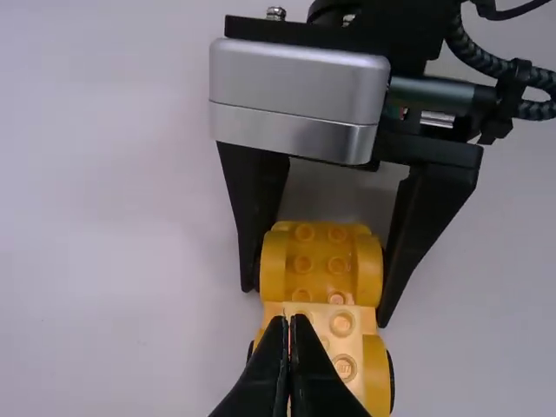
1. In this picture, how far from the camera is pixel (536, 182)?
20.4 cm
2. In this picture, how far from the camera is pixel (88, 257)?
19.1 cm
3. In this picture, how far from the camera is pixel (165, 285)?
18.3 cm
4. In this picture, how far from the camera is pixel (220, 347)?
16.8 cm
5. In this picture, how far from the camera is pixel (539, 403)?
15.3 cm
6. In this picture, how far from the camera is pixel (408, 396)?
15.6 cm
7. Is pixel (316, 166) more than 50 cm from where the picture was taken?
Nope
